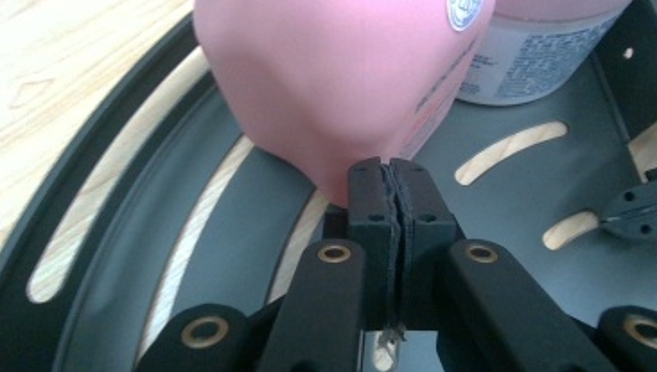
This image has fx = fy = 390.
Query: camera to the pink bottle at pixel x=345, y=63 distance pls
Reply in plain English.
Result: 9.6 cm.
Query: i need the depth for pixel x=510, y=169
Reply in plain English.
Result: Estimated at 15.7 cm.
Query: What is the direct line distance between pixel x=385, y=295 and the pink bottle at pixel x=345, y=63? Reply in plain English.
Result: I get 5.6 cm.
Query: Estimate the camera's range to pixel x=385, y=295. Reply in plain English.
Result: About 8.3 cm from the camera.
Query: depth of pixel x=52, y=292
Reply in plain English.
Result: That's 14.7 cm.
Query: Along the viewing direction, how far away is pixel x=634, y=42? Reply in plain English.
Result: I'd estimate 14.7 cm.
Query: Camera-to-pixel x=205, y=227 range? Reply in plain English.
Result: The depth is 15.4 cm.
